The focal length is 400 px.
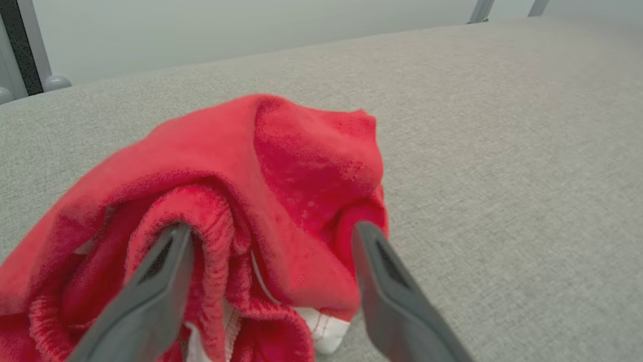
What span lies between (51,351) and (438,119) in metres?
0.318

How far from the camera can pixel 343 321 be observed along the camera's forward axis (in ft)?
0.539

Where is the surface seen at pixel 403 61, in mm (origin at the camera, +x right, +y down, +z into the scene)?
(85, -126, 443)

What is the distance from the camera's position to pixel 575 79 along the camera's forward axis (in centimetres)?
46.9

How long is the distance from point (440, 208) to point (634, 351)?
0.409ft

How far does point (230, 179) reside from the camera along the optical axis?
0.104 meters

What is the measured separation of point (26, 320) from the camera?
0.120 m

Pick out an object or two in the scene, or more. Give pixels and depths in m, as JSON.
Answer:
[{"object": "red garment", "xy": [280, 158], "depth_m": 0.140}, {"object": "seat", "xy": [573, 206], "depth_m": 0.292}]

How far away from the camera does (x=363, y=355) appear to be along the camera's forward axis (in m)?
0.181

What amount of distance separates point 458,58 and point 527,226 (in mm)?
266

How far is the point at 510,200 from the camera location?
0.285 m

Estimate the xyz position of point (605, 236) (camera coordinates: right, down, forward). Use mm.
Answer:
(186, 37, 276)

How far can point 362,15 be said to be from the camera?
2.967ft

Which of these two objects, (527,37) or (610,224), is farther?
(527,37)

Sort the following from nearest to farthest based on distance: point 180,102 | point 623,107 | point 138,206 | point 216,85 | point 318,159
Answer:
point 138,206
point 318,159
point 180,102
point 216,85
point 623,107

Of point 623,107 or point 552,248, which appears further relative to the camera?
point 623,107

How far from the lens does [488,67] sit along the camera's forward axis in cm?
46.5

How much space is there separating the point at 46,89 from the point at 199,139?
597mm
